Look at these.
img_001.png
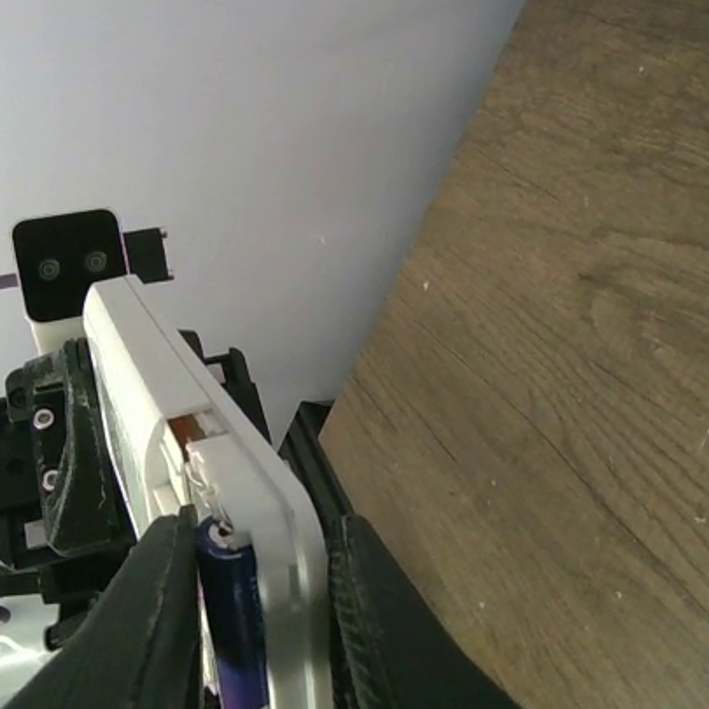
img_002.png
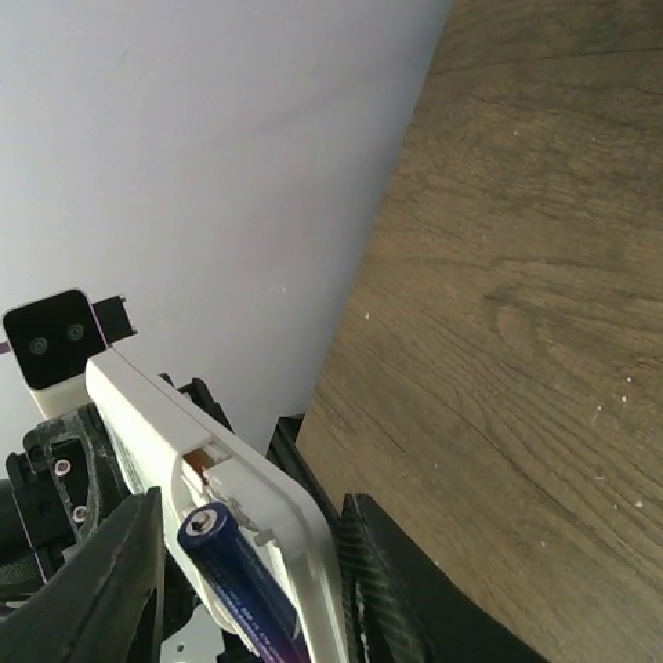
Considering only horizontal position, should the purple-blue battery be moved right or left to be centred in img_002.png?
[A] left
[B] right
[B]
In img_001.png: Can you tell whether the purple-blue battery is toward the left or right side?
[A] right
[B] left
[B]
